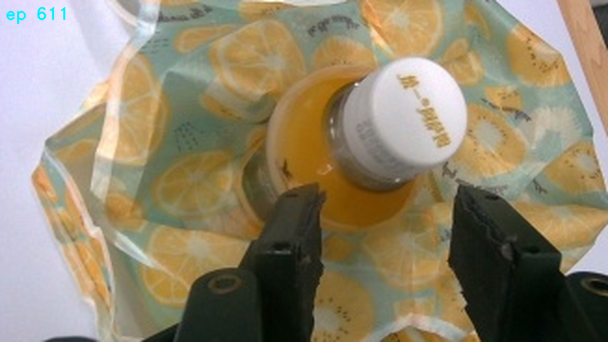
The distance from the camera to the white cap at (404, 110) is 0.102 meters.
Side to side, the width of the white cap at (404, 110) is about 0.033 meters.
